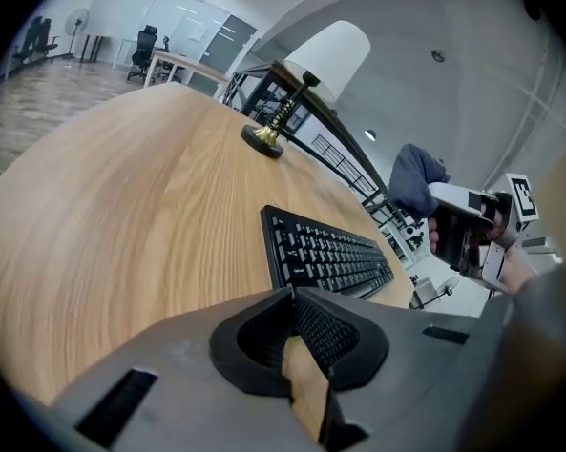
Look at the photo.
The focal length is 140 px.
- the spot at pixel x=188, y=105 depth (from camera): 0.25 m
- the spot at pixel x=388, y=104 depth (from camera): 2.62 m
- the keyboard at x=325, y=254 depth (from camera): 0.18 m
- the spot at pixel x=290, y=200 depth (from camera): 0.26 m
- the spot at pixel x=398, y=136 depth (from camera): 3.42 m
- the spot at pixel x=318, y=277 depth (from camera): 0.15 m
